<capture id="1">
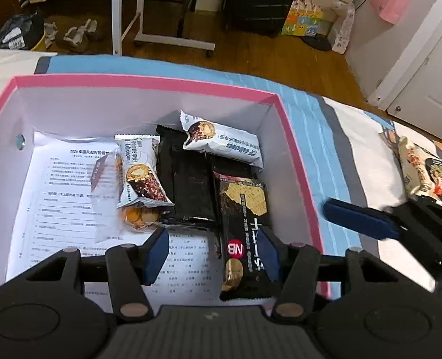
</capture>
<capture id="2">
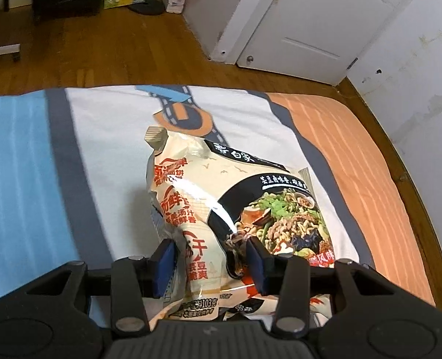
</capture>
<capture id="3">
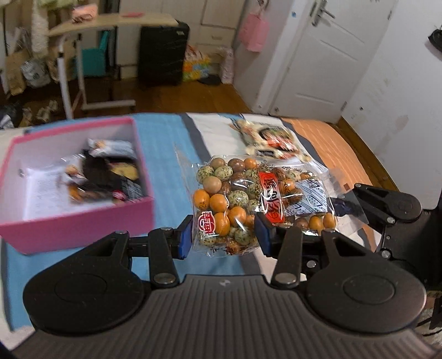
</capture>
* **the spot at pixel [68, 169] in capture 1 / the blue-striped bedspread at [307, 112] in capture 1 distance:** 35.9cm
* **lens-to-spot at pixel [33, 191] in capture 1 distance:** 24.3cm
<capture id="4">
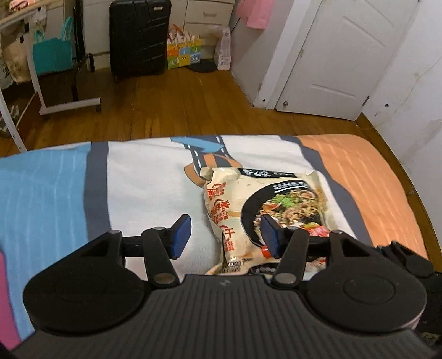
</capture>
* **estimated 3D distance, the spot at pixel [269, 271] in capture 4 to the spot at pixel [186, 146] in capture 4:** 20.7cm
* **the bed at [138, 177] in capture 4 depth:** 24.7cm
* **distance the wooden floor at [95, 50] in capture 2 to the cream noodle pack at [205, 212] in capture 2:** 109.9cm
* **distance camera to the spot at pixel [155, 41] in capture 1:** 104.8cm
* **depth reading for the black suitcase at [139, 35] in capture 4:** 90.2cm
